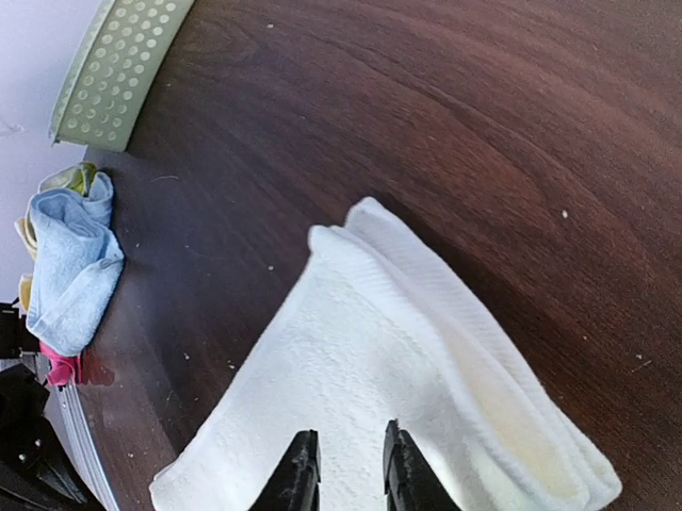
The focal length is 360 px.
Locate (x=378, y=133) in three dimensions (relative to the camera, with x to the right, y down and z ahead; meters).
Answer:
(0.013, -0.049, 0.143)

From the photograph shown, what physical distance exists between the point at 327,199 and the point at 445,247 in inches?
2.27

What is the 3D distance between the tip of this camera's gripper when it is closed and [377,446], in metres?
0.033

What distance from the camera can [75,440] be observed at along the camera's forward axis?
14.96 inches

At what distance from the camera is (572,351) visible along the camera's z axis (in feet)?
0.300

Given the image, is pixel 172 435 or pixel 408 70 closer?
pixel 408 70

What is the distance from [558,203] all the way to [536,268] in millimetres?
22

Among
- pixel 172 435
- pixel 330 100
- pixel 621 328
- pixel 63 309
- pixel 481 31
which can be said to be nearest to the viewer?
pixel 621 328

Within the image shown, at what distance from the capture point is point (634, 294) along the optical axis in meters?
0.083

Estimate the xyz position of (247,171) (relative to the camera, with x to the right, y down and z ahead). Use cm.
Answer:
(-5.4, -4.4, 18.9)

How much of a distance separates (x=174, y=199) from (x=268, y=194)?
104 millimetres

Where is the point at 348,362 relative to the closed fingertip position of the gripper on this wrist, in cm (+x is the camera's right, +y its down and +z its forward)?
(-0.1, -1.3, 4.0)

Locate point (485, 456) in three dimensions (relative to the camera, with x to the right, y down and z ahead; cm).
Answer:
(4.4, 6.3, 9.5)

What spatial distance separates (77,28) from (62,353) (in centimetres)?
50.7

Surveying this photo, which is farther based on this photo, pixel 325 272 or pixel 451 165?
pixel 325 272

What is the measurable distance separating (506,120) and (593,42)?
4.8 centimetres

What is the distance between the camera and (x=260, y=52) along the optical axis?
20.4 cm

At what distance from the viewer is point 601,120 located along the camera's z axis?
3.64 inches

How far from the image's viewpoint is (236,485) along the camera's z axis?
15.7 centimetres

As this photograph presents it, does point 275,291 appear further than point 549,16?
Yes

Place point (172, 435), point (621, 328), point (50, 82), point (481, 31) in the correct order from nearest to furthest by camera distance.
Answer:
point (621, 328) → point (481, 31) → point (172, 435) → point (50, 82)

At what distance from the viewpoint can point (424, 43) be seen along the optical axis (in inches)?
5.32

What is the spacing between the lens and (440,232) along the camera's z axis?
123 mm

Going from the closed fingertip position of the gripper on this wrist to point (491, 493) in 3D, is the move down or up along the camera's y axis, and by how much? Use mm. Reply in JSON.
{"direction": "down", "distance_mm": 22}

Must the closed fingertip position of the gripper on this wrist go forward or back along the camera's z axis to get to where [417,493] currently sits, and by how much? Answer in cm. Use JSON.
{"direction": "back", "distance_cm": 3.1}

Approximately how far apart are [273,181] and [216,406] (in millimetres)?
127

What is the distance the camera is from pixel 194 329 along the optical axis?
0.202 m
